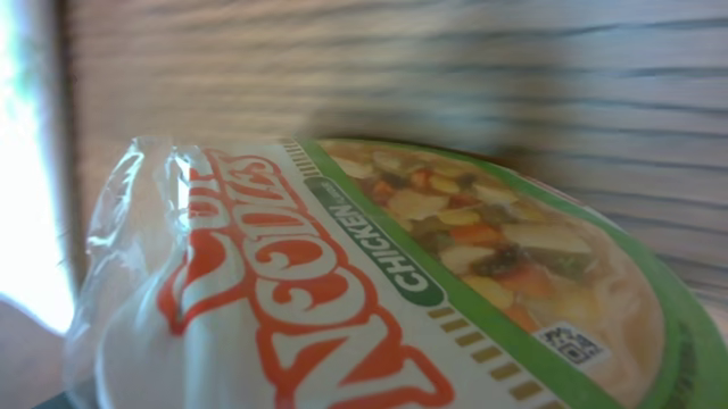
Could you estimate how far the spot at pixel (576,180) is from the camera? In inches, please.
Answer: 4.0 inches
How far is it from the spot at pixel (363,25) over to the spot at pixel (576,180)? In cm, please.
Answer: 7.7 centimeters
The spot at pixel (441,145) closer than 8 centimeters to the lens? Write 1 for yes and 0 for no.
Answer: 0
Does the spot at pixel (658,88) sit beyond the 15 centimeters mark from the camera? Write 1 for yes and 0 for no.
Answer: 0
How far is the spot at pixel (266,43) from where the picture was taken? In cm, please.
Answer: 12.8 centimeters
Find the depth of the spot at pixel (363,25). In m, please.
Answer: 0.113 meters
